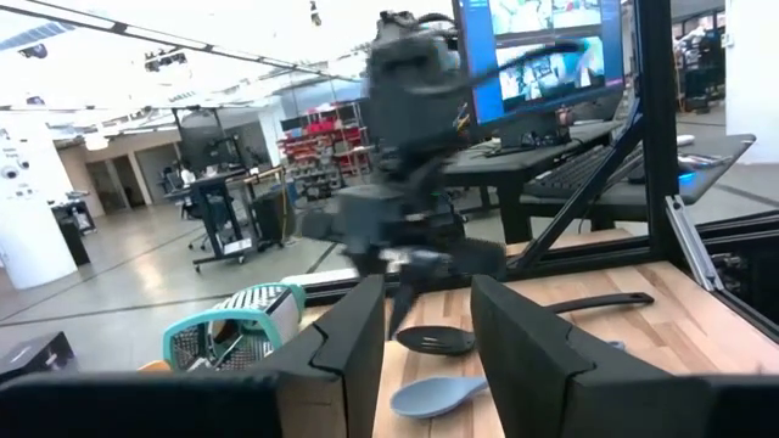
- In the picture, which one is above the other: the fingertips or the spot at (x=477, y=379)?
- The fingertips appear above the spot at (x=477, y=379) in the picture.
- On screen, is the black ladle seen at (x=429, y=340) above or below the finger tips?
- The black ladle seen at (x=429, y=340) appears below the finger tips in the picture.
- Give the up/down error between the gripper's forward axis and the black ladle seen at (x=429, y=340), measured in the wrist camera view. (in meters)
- Just 0.268 m down.
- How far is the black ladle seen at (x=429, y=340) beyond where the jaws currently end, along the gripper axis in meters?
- Close to 0.340 m.
